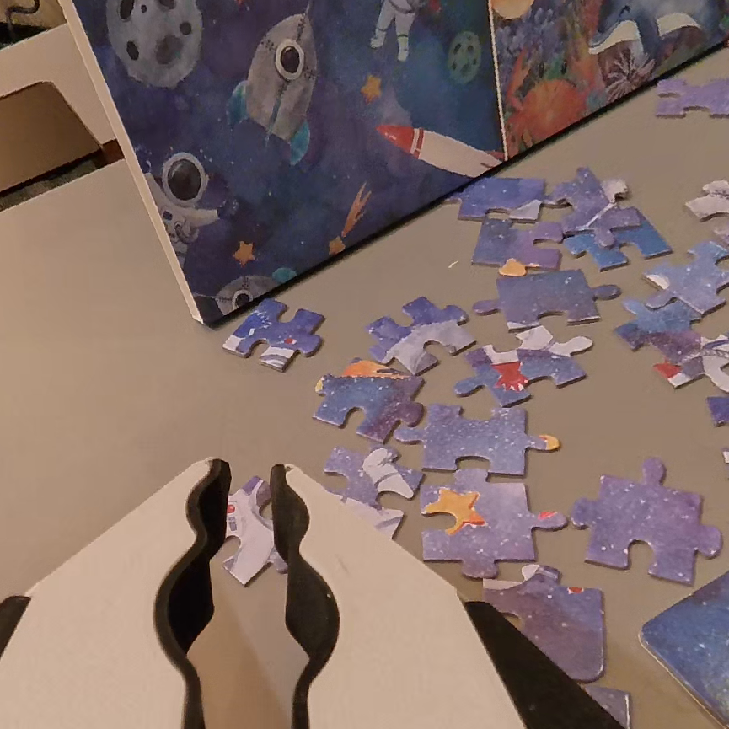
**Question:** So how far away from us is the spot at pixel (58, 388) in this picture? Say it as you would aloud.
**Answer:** Twenty-five centimetres.

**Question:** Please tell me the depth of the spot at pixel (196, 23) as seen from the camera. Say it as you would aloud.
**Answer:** Twenty-four centimetres.

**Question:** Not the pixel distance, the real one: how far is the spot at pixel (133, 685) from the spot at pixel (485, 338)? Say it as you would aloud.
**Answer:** Twenty-one centimetres.

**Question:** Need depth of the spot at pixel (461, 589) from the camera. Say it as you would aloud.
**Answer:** Nineteen centimetres.

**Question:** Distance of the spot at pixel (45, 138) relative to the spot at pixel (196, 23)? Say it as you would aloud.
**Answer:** Nineteen centimetres.

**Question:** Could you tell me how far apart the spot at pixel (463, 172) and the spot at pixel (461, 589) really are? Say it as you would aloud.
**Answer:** Nineteen centimetres.

